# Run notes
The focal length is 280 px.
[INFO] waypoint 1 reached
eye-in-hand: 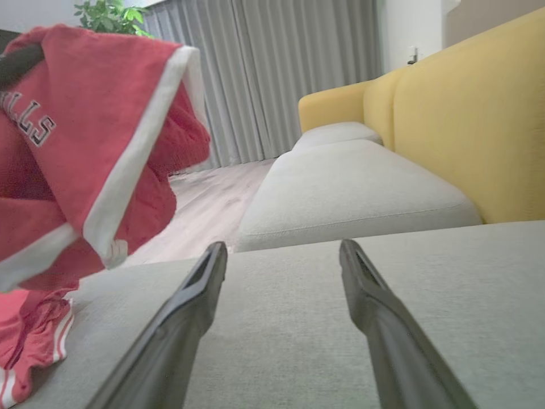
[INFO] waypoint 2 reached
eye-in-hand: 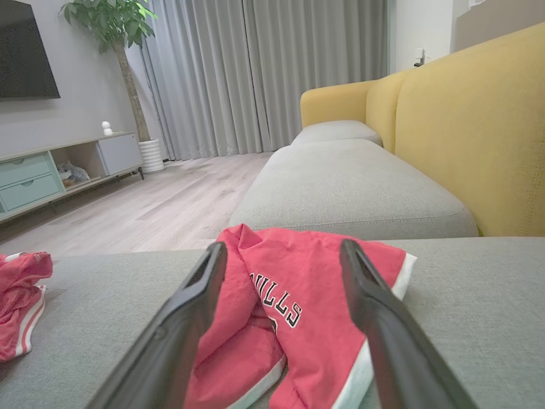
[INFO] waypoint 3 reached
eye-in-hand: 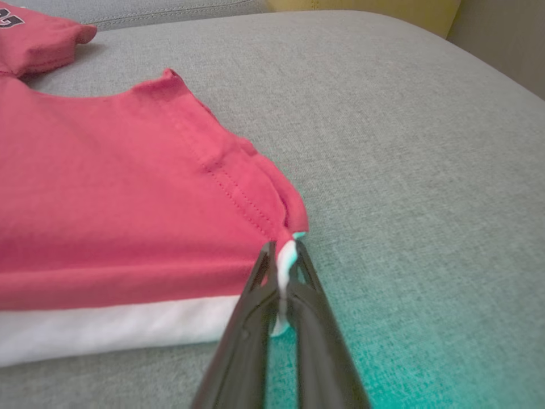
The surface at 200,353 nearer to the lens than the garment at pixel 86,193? yes
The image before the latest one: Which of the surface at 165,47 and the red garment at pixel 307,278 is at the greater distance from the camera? the surface at 165,47
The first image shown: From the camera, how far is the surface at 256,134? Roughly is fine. 368cm
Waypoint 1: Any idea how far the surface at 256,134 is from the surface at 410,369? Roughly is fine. 375cm
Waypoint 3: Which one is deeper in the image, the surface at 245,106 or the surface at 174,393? the surface at 245,106
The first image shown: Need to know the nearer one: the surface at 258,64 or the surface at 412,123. the surface at 412,123
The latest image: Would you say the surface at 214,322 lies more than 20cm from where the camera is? no
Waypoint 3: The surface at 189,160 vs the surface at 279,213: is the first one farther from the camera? yes
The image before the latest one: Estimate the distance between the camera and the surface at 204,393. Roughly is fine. 17cm
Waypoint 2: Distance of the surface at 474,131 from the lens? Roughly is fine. 62cm
